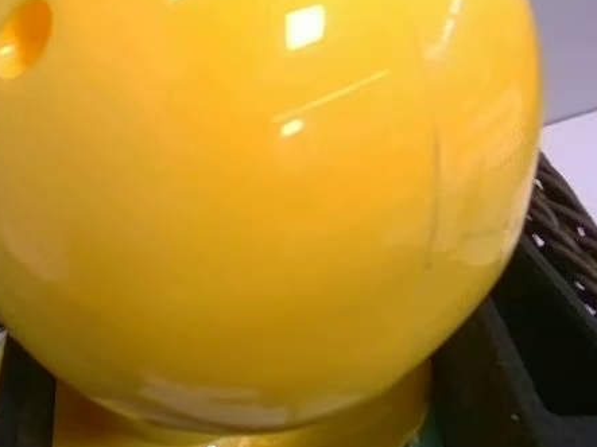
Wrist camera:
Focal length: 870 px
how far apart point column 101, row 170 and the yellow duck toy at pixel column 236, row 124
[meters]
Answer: That's roughly 0.012 meters.
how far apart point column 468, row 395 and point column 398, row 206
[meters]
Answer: That's roughly 0.039 meters.
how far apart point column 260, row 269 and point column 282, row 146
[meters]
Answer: That's roughly 0.010 meters.
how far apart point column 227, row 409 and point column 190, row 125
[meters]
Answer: That's roughly 0.028 meters.
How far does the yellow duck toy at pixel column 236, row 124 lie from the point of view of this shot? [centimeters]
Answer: That's 6.9 centimeters.
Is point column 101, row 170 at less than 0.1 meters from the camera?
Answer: yes
